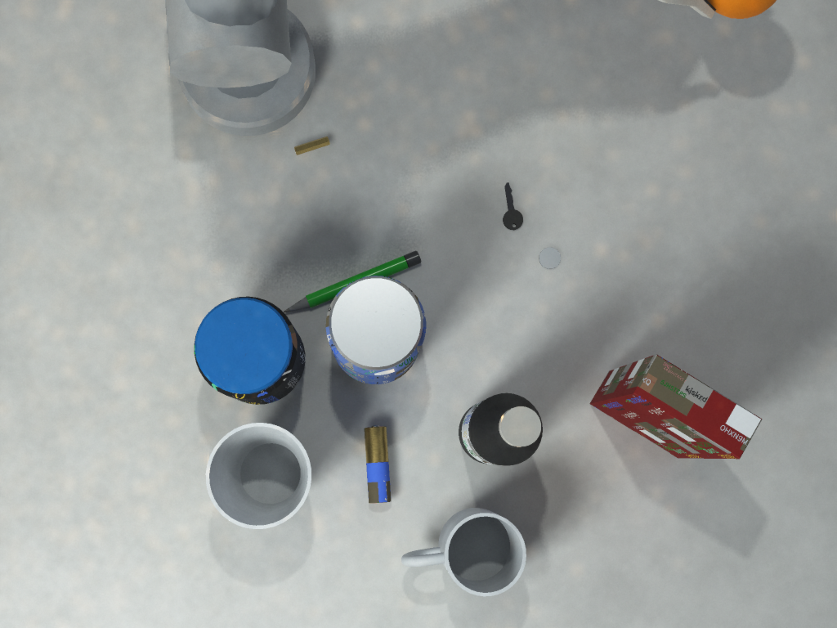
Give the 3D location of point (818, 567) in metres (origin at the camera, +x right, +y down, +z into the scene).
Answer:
(0.379, 0.241, 1.059)

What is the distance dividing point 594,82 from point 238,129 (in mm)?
354

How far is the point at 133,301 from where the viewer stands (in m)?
1.065

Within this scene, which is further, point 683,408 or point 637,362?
point 637,362

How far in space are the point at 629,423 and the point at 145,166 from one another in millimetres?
524

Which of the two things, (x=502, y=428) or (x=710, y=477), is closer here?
(x=502, y=428)

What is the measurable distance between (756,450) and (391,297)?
1.323ft

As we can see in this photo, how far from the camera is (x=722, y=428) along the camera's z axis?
2.905 feet

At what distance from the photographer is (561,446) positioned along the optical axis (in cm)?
106.4

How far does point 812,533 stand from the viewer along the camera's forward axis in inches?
41.82

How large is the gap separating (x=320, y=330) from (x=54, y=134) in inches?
12.68

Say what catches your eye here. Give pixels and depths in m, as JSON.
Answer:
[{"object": "box", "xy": [675, 410], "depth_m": 0.886}, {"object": "battery", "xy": [377, 464], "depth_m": 1.034}]

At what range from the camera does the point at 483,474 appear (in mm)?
1057

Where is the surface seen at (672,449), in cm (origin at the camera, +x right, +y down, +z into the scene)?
(23.5, 12.5, 103.5)

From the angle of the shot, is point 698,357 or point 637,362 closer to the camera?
point 637,362

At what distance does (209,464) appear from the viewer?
940mm

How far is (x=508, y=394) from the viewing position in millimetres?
926

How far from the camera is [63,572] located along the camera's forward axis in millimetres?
1032
